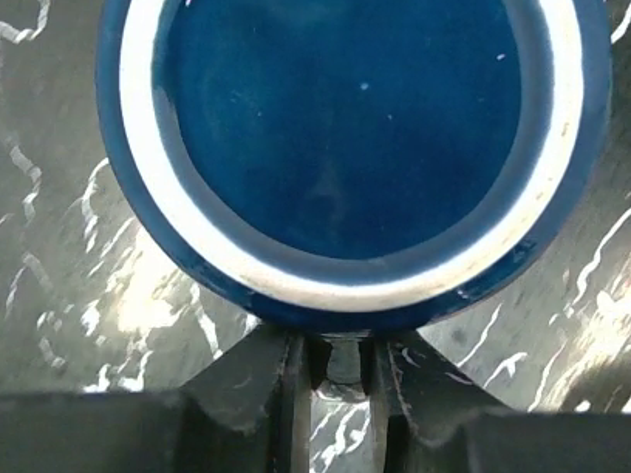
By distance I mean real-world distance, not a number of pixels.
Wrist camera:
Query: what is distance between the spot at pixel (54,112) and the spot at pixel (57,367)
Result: Around 10.3 cm
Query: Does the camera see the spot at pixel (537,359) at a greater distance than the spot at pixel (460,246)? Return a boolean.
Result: True
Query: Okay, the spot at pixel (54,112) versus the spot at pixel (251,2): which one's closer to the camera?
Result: The spot at pixel (251,2)
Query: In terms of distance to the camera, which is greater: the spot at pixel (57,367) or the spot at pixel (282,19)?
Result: The spot at pixel (57,367)
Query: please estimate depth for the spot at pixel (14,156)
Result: Around 22.9 cm
